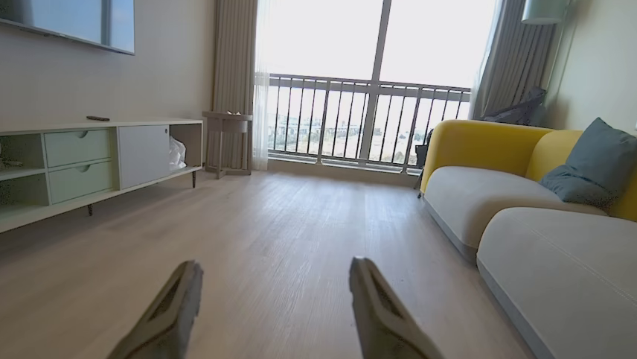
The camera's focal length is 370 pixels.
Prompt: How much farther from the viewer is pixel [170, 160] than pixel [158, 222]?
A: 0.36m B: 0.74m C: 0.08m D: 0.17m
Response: A

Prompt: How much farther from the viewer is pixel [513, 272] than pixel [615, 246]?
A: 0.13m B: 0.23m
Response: B

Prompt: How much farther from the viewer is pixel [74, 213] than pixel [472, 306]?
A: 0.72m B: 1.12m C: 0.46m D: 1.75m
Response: C

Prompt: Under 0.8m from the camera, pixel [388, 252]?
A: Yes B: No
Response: B

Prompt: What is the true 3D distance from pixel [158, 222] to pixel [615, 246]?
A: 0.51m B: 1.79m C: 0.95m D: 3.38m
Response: B

